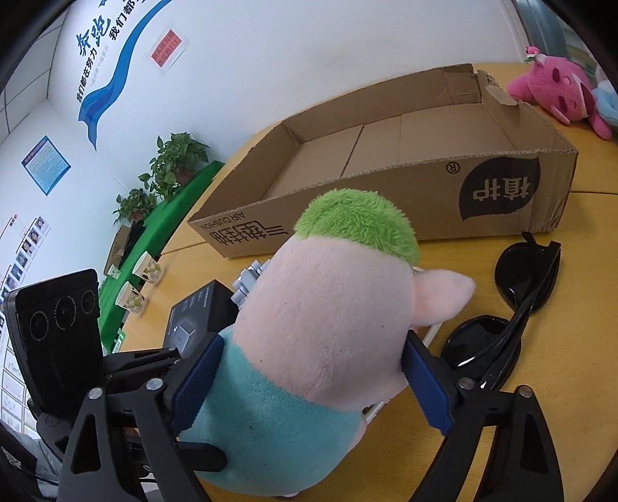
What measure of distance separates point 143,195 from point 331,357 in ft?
7.736

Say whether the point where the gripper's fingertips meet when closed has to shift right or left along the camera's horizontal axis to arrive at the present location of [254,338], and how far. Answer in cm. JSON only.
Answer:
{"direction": "left", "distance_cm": 2.4}

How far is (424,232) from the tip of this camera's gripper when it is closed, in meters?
0.126

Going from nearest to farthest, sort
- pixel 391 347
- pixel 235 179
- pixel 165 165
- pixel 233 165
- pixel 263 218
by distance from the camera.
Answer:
pixel 391 347
pixel 263 218
pixel 235 179
pixel 233 165
pixel 165 165

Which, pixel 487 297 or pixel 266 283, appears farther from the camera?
pixel 487 297

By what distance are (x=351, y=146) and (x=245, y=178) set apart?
191mm

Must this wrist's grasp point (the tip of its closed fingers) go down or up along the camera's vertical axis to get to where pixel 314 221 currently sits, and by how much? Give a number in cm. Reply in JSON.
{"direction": "up", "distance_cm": 5.8}

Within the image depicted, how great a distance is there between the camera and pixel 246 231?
0.264 m

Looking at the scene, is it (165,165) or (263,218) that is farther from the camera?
(165,165)

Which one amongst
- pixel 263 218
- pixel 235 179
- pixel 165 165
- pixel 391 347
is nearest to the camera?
pixel 391 347

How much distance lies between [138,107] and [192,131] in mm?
496

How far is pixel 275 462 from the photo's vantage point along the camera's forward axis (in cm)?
7.2

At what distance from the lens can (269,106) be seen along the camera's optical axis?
886 millimetres

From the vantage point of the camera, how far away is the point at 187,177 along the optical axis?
1.189 m

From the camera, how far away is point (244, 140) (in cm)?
109.1

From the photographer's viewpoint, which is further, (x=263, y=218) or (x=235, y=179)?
(x=235, y=179)

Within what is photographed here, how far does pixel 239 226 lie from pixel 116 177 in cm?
246.9

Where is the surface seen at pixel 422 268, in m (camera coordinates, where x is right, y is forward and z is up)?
(0.093, 0.179, 0.000)

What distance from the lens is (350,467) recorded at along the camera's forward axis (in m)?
0.114

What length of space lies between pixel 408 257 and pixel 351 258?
0.099ft

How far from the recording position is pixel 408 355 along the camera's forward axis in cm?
9.2

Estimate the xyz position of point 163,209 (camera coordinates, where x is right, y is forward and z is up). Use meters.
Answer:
(-0.925, 1.267, 0.371)

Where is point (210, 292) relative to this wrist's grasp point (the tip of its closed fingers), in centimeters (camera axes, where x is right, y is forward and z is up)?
(-11.2, 11.8, 1.0)

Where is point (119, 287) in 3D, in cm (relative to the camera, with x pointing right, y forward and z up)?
(-86.5, 82.6, -8.9)

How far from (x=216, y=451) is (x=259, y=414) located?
28mm

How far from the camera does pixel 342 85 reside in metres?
0.724

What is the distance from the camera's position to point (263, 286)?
0.332 ft
